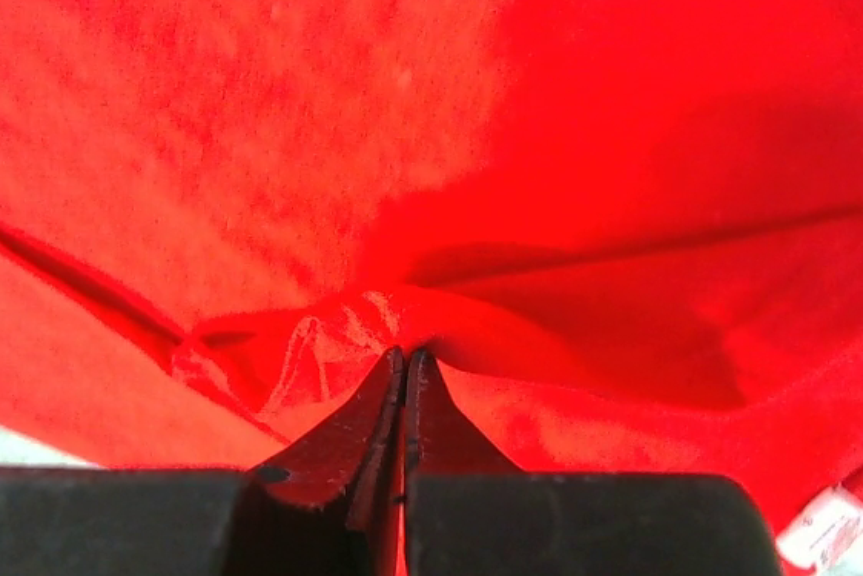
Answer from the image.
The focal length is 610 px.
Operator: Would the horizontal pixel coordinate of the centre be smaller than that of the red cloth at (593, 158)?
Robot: yes
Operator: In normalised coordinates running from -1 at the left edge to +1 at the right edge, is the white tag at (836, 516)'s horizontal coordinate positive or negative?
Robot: positive
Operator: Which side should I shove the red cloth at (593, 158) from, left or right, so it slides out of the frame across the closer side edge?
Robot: left
